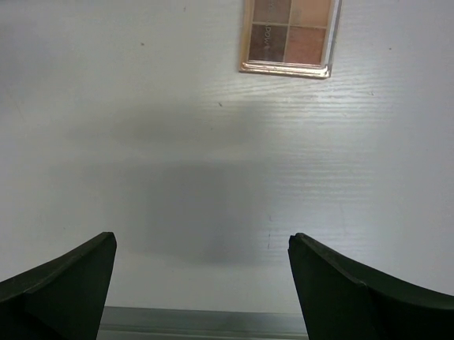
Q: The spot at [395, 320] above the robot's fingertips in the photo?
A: No
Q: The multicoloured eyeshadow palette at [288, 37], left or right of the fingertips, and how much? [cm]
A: 6.4 cm to the right
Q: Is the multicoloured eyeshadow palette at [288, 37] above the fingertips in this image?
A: Yes
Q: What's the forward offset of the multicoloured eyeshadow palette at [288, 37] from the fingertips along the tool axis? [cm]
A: Roughly 15.1 cm
